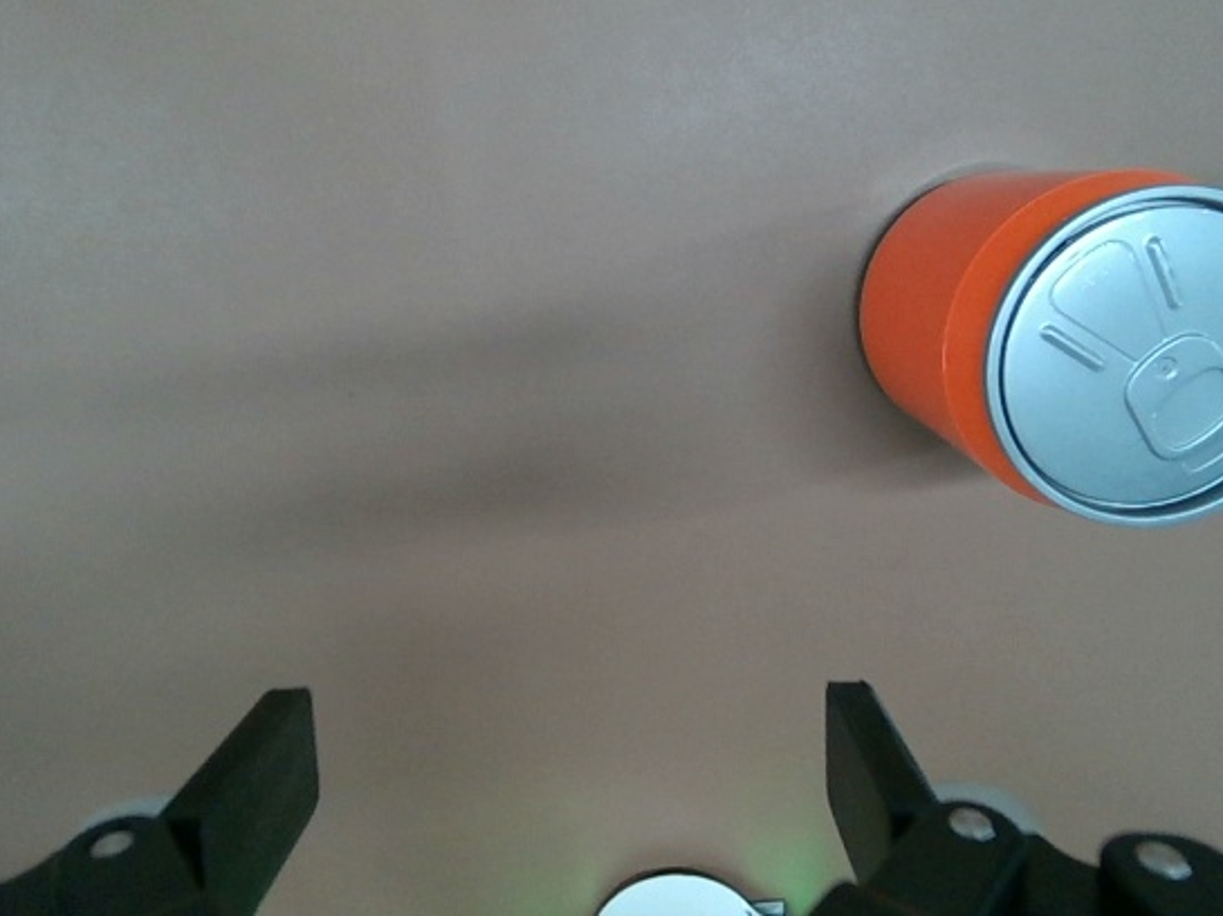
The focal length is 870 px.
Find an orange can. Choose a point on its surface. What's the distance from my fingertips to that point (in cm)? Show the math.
Where the fingertips would meet: at (572, 697), depth ≈ 16.4 cm
Orange can: at (1114, 337), depth ≈ 39.9 cm
Ahead = object depth - fingertip depth = 39.9 - 16.4 = 23.5 cm
Right of the fingertips ≈ 23.5 cm
Down from the fingertips ≈ -8.0 cm
Distance = sqrt(ahead^2 + right^2 + down^2) = sqrt(23.5^2 + 23.5^2 + (-8.0)^2) = 34.2 cm
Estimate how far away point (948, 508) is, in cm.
63.7
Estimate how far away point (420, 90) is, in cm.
57.2
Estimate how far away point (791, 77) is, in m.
0.569
